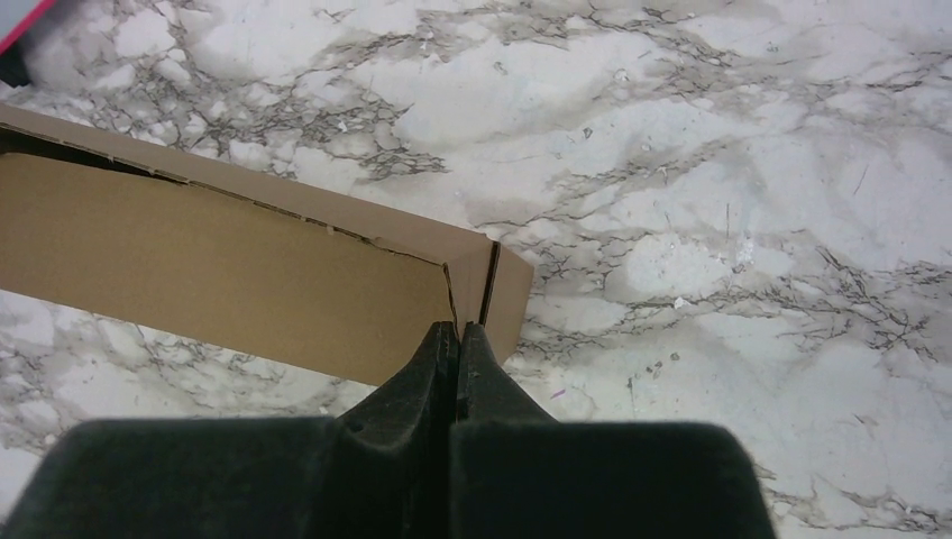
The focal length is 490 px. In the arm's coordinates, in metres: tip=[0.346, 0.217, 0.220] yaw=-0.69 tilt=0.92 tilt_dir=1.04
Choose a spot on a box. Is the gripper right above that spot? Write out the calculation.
Box: at (159, 238)
Where the gripper would land: (531, 306)
Offset right in the image ≈ -0.141 m
Offset up in the image ≈ 0.036 m
Image right, in the arm's axes = (cos(yaw), sin(yaw)) = (cos(-0.69), sin(-0.69)) = (0.771, -0.637)
Image up, in the arm's axes = (-sin(yaw), cos(yaw)) = (0.637, 0.771)
Move = offset right × image right + offset up × image up = -0.141 × (0.771, -0.637) + 0.036 × (0.637, 0.771) = (-0.086, 0.118) m
Goal = tip + move = (0.346, 0.217) + (-0.086, 0.118) = (0.260, 0.335) m
Length of the move = √((-0.086)² + 0.118²) = 0.146 m
Lined up (within 0.02 m)? 0.146 ≥ 0.02, so no
